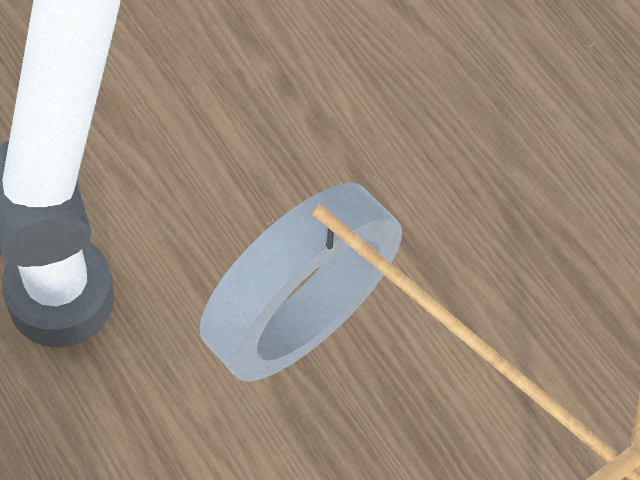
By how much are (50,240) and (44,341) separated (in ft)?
0.409

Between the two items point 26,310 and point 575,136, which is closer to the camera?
point 26,310

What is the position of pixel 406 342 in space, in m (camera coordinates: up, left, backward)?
(-0.066, -0.056, -0.975)

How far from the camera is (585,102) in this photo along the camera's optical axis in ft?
3.501

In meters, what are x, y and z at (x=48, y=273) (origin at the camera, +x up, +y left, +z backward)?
(-0.020, 0.162, -0.899)

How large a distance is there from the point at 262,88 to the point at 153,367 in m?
0.225

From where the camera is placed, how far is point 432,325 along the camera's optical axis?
98.1cm

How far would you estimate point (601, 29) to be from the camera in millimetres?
1098

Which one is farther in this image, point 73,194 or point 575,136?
point 575,136

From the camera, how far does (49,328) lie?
936 millimetres

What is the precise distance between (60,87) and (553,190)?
1.348 ft

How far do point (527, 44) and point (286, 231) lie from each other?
486mm

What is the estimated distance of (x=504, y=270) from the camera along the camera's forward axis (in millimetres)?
1002

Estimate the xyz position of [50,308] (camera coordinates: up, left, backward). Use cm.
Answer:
(-4.3, 16.8, -93.8)

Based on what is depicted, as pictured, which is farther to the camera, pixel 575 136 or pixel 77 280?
pixel 575 136

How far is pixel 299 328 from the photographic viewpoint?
0.729m

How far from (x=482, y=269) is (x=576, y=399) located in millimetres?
107

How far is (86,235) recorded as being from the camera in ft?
2.811

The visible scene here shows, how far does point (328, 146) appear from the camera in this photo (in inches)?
41.04

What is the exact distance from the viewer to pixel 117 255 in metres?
0.997

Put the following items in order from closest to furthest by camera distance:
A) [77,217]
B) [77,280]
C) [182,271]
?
[77,217]
[77,280]
[182,271]

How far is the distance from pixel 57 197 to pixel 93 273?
13.0 cm

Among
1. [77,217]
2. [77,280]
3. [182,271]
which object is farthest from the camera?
[182,271]
